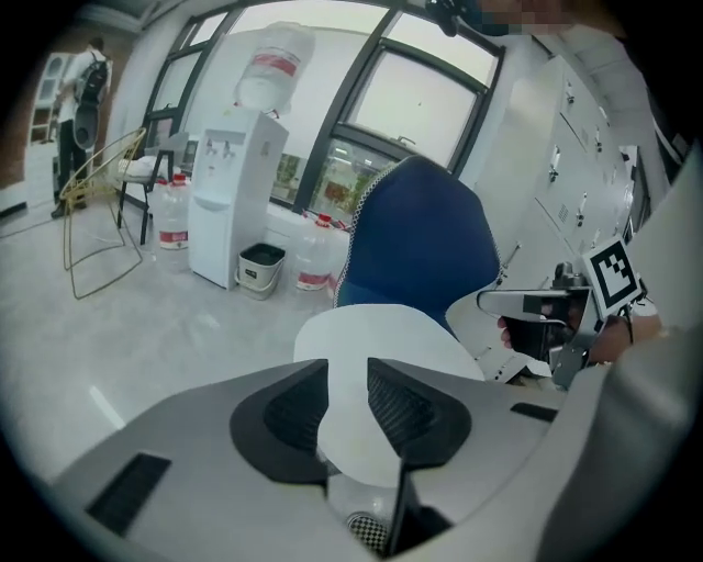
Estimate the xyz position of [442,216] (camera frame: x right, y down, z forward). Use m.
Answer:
(0.233, -0.156, 0.379)

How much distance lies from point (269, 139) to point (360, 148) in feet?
2.351

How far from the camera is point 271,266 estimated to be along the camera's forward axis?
2.485 ft

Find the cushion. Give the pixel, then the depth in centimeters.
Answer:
(420, 236), 38.5 centimeters

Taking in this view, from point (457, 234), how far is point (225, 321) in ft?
3.141

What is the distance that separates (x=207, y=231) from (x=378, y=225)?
80.1cm

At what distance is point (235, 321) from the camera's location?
67.8 cm

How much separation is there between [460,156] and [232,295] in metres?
1.729

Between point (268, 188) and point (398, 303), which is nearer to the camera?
point (398, 303)

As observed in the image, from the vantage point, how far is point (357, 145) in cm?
100.7

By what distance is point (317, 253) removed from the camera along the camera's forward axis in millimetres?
761

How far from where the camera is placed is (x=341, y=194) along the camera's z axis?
3.946ft

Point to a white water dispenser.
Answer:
[237,198]

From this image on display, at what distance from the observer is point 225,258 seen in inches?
27.30

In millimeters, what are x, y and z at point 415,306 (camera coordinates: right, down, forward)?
(205, 91, 499)

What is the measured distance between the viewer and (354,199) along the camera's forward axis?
1210mm

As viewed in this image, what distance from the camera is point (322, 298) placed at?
88.7 centimetres

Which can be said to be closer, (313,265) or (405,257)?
(405,257)

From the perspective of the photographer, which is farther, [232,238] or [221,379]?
[232,238]
